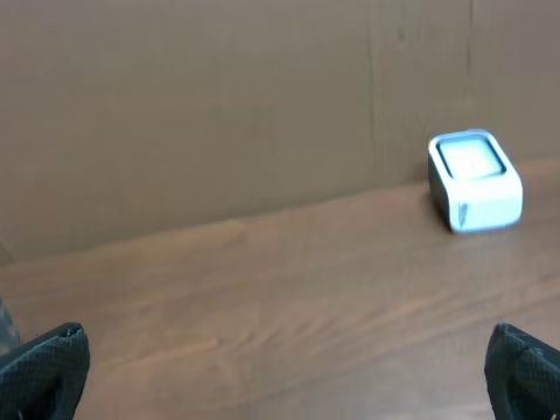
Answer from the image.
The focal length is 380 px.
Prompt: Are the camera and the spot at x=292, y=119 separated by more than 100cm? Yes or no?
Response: no

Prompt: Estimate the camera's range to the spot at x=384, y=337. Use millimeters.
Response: Looks like 374mm.

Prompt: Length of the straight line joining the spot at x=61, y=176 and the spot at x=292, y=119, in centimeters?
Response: roughly 38.4cm

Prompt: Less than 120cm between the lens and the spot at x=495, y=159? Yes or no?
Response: yes

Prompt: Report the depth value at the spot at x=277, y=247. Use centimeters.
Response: 54.4cm from the camera.

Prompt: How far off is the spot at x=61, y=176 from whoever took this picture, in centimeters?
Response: It's roughly 61.4cm from the lens.

